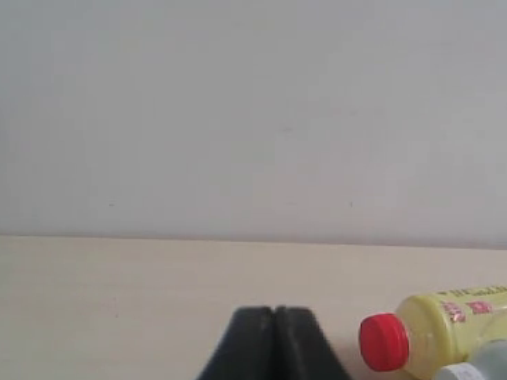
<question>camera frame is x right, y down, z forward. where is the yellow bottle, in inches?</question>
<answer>(4.5, 4.4, 19.2)</answer>
